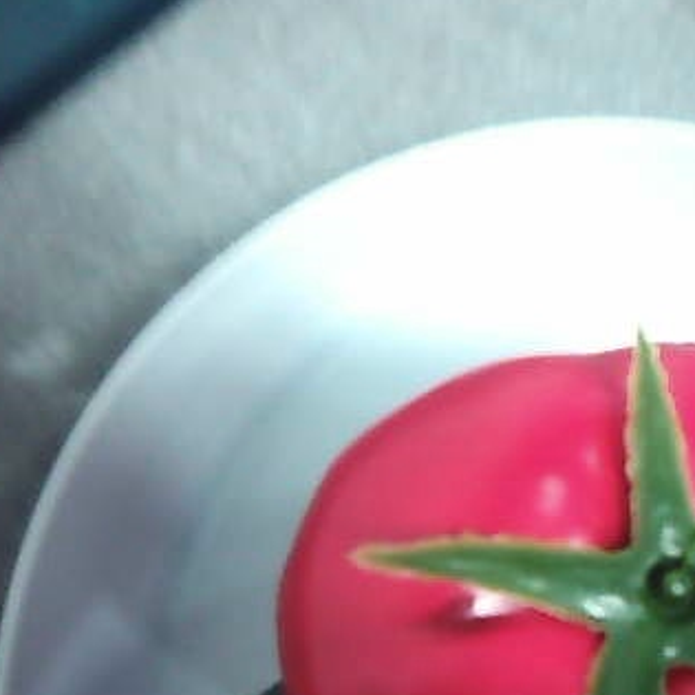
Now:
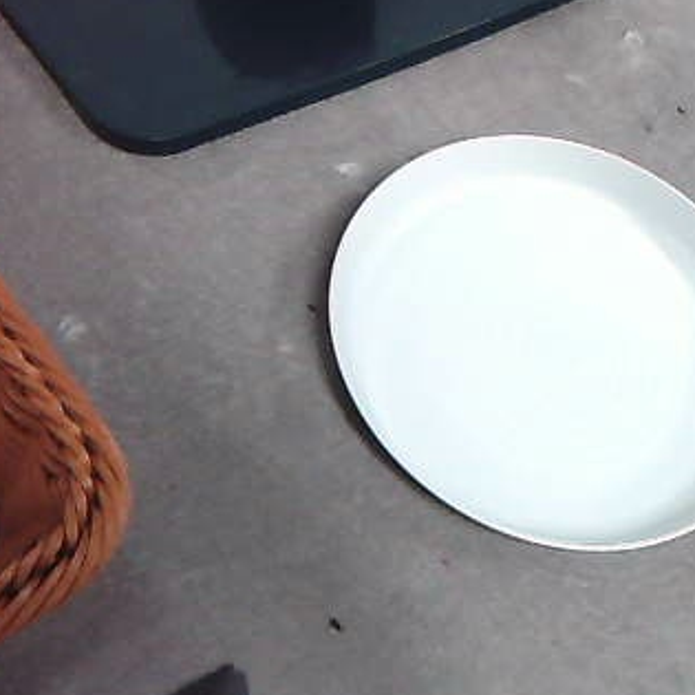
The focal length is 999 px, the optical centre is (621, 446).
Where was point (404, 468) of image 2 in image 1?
out of view
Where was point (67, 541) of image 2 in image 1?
out of view
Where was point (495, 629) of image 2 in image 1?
out of view
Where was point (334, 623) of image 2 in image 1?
out of view
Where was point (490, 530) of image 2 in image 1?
out of view
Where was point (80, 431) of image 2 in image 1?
out of view
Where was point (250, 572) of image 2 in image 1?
out of view
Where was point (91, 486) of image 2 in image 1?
out of view
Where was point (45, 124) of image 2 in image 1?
out of view
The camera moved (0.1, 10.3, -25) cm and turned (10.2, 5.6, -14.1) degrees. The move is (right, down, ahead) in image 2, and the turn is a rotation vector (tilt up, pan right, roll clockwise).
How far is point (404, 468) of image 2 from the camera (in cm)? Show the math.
Match in image 1: out of view, so can't triangulate
Depth by eye ≈ 35.4 cm
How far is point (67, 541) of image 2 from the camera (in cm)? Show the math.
Match in image 1: out of view, so can't triangulate
Depth by eye ≈ 25.8 cm
